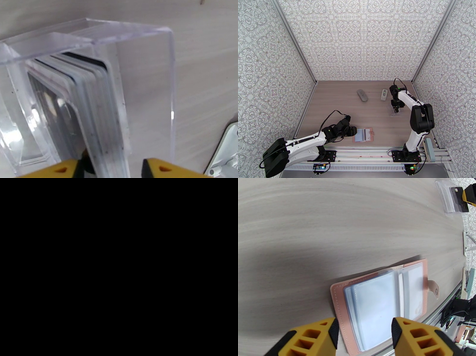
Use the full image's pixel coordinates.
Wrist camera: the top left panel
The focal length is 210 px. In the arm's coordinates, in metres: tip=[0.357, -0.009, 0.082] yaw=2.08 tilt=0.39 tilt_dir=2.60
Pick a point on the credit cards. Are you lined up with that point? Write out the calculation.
Credit cards: at (91, 112)
Going straight down, the gripper lands at: (121, 168)
Offset right in the image ≈ -0.013 m
Offset up in the image ≈ 0.037 m
Image right, in the arm's axes = (cos(yaw), sin(yaw)) = (cos(2.08), sin(2.08)) = (-0.487, 0.873)
Image up, in the arm's axes = (-sin(yaw), cos(yaw)) = (-0.873, -0.487)
Move = offset right * image right + offset up * image up = -0.013 * (-0.487, 0.873) + 0.037 * (-0.873, -0.487) = (-0.026, -0.029) m
Goal = tip + move = (0.357, -0.009) + (-0.026, -0.029) = (0.331, -0.038) m
Length of the move = sqrt((-0.026)^2 + (-0.029)^2) = 0.039 m
Lined up (within 0.02 m)? 0.039 >= 0.02, so no
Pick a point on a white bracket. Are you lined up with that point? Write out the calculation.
White bracket: at (228, 147)
Going straight down, the gripper lands at: (121, 168)
Offset right in the image ≈ 0.188 m
Offset up in the image ≈ -0.107 m (measured in the arm's xy plane; from this camera angle, the point appears above the landing spot)
Image right, in the arm's axes = (cos(yaw), sin(yaw)) = (cos(2.08), sin(2.08)) = (-0.487, 0.873)
Image up, in the arm's axes = (-sin(yaw), cos(yaw)) = (-0.873, -0.487)
Move = offset right * image right + offset up * image up = 0.188 * (-0.487, 0.873) + (-0.107) * (-0.873, -0.487) = (0.002, 0.216) m
Goal = tip + move = (0.357, -0.009) + (0.002, 0.216) = (0.359, 0.207) m
Length of the move = sqrt(0.002^2 + 0.216^2) = 0.216 m
Lined up (within 0.02 m)? 0.216 >= 0.02, so no
